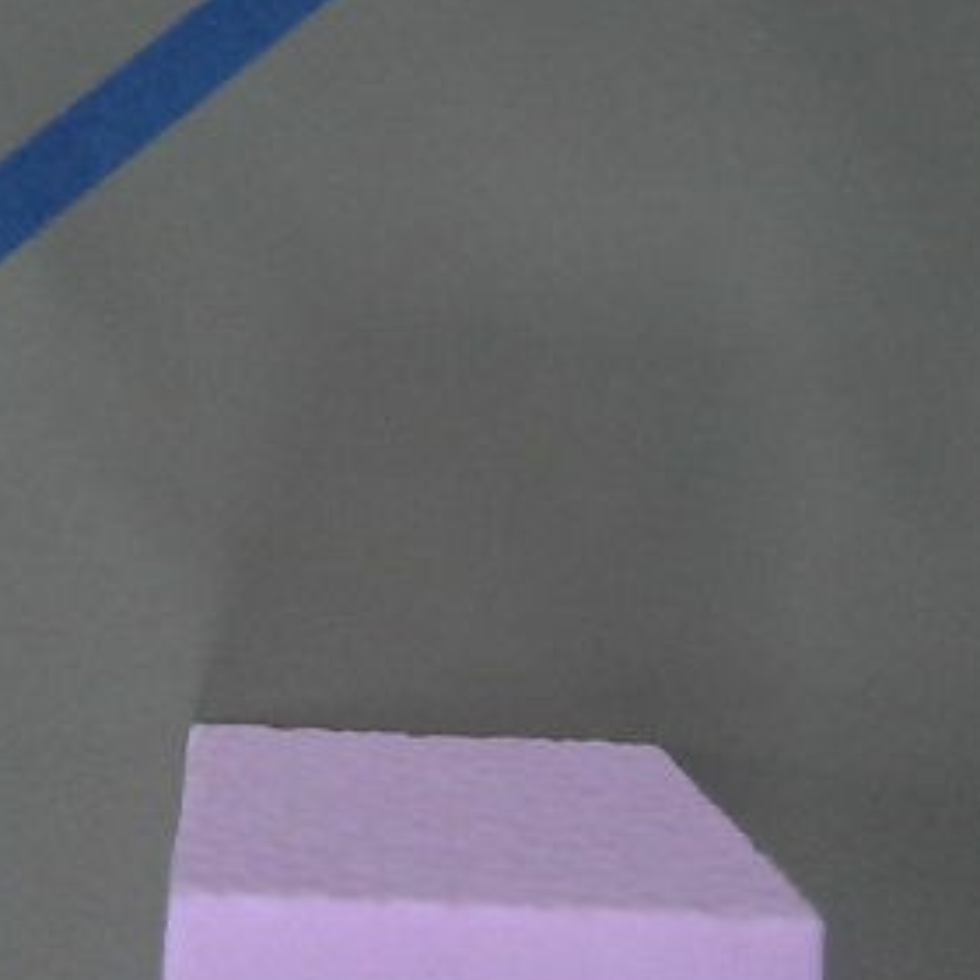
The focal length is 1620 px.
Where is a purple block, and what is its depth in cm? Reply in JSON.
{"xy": [421, 925], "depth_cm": 14.5}
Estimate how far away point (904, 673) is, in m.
0.214
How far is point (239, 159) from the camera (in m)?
0.210
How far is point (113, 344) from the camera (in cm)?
20.8
